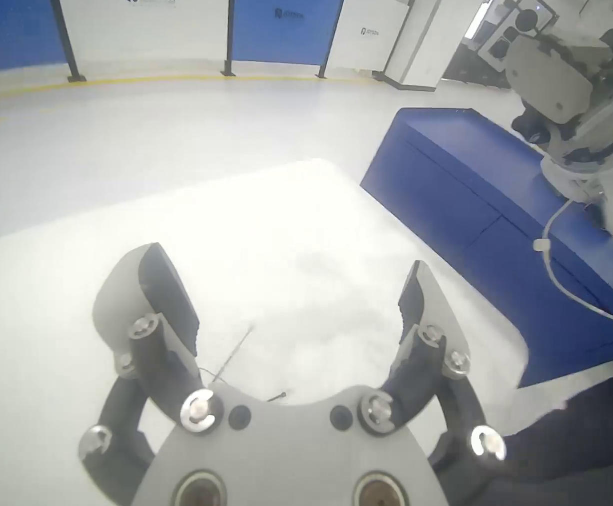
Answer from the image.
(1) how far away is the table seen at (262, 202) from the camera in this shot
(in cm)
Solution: 46.2 cm
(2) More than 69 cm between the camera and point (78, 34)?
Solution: Yes
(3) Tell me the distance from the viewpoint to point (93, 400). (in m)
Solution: 0.223 m
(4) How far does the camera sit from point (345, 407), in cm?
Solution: 6.3 cm
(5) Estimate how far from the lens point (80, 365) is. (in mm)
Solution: 236 mm
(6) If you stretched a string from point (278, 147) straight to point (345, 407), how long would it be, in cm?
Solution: 203.9 cm
